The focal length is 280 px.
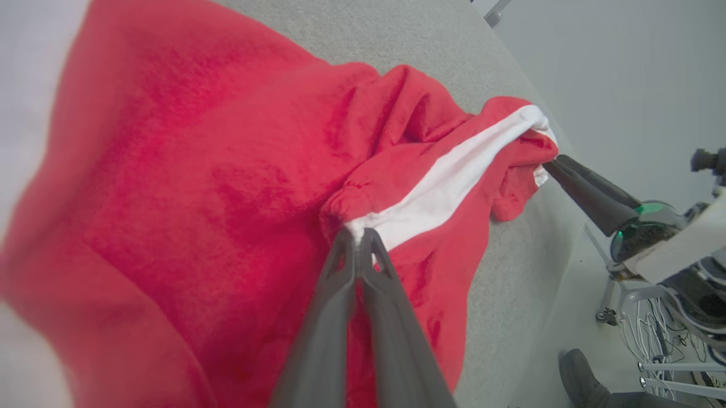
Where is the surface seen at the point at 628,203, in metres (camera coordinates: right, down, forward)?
(0.210, -0.011, 0.213)

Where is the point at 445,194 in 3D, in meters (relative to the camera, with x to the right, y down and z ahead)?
(0.040, -0.011, 0.134)

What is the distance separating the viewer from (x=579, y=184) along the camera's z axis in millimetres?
232

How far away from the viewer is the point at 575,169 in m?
0.23

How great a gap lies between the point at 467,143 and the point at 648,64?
0.88 metres

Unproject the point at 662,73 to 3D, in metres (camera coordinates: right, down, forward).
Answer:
(0.737, -0.353, 0.638)

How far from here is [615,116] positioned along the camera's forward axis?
736 millimetres

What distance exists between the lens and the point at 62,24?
0.11 meters

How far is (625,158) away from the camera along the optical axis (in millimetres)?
764

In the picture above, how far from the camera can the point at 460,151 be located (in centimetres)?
14.9

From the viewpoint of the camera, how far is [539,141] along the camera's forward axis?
0.21m

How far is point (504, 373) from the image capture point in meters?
0.20

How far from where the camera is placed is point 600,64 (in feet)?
2.26
